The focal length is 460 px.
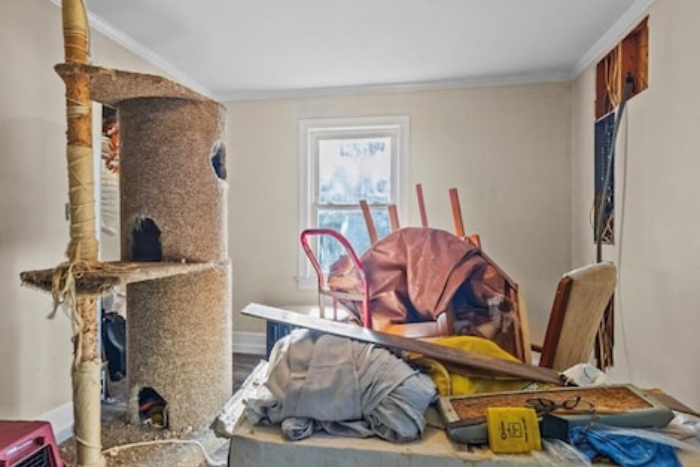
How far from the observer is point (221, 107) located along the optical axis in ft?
7.72

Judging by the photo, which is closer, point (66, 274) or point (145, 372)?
point (66, 274)

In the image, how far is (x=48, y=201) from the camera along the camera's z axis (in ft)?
7.25

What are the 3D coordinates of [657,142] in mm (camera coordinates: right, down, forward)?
(1466, -439, 2277)

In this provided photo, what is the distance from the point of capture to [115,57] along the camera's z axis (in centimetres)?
269

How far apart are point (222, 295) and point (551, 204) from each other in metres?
2.62

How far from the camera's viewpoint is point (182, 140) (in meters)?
2.19

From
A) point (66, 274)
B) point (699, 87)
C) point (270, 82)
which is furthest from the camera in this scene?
point (270, 82)

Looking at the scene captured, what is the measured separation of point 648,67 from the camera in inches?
93.6

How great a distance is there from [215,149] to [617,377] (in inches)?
102

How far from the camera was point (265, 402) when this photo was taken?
1.10 meters

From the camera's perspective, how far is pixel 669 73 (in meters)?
2.17

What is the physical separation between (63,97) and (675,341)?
3.16 metres

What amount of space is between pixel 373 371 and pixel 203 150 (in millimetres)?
1537

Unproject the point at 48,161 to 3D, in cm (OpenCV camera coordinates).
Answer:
(-150, -36, 220)

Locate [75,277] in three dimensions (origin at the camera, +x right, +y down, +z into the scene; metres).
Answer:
(-1.02, 0.16, 1.66)

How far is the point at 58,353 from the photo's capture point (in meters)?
2.28

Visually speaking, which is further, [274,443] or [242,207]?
[242,207]

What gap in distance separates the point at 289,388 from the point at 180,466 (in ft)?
3.84

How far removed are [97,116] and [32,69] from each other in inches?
20.9

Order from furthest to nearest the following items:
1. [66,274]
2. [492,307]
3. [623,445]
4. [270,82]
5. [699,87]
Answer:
[270,82] > [492,307] > [699,87] > [66,274] > [623,445]

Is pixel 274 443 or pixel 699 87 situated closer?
pixel 274 443

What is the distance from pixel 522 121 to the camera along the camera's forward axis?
3.63 metres
